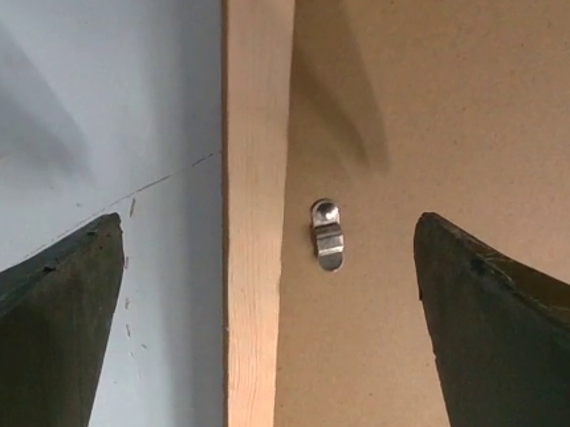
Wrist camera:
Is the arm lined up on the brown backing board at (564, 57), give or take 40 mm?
nope
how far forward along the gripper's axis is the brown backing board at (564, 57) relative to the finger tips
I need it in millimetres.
39 mm
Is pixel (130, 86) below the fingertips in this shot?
nope
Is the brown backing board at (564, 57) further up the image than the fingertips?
yep
